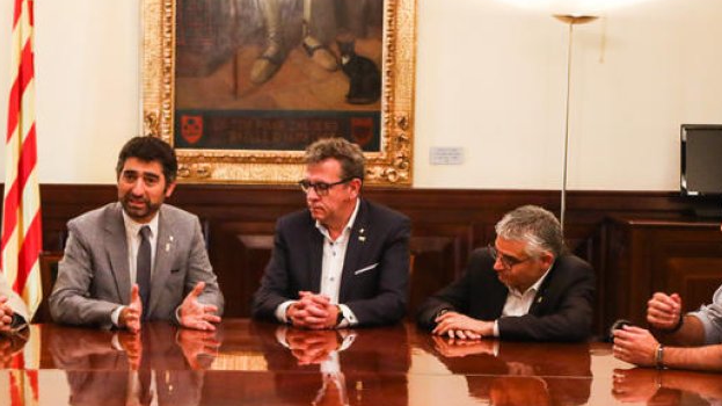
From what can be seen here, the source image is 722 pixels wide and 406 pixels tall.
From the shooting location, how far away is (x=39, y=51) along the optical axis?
6.13 meters

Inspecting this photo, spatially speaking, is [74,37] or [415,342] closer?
[415,342]

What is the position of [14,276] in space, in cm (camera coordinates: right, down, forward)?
(-160, 34, 567)

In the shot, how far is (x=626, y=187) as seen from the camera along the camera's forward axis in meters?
6.36

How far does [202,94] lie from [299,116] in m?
0.50

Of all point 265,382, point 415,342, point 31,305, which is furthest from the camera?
point 31,305

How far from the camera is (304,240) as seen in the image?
4425mm

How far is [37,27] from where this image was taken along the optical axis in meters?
6.12

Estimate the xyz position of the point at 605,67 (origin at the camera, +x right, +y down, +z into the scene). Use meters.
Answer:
(1.22, -0.68, 6.32)

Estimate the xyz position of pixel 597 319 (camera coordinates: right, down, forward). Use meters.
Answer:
(1.17, 0.58, 6.30)

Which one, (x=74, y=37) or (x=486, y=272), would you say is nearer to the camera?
(x=486, y=272)

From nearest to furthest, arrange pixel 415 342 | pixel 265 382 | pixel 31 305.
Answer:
1. pixel 265 382
2. pixel 415 342
3. pixel 31 305

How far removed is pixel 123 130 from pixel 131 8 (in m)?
0.61

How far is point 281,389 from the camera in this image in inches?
119

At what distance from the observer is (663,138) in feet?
20.9

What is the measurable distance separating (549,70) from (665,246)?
1.05 meters

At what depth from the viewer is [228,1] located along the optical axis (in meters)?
6.11

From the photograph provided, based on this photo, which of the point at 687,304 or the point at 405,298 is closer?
the point at 405,298

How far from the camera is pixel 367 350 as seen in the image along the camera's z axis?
3630 mm

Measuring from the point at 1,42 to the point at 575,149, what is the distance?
2921 mm

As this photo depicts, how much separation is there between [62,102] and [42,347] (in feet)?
9.27

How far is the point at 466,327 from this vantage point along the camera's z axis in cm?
390

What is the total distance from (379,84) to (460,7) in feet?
1.84
